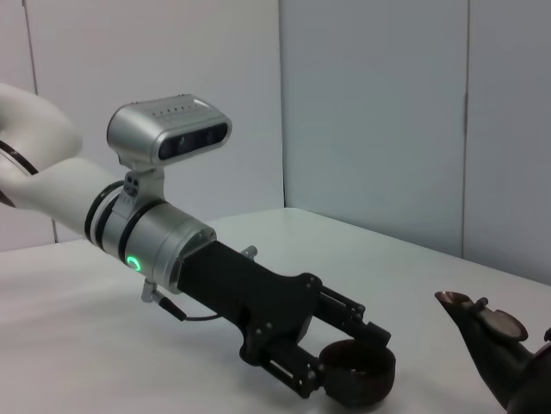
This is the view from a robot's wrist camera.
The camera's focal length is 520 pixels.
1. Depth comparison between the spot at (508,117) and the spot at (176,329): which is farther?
The spot at (508,117).
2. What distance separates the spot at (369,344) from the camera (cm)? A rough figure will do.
Roughly 37 cm.
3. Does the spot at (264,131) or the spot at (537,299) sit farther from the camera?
The spot at (264,131).
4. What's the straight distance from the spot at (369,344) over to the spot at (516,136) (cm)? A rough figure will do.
Roughly 33 cm.
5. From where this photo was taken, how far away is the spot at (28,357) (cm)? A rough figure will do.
Roughly 43 cm.
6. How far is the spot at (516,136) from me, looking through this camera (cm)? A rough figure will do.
Roughly 57 cm.
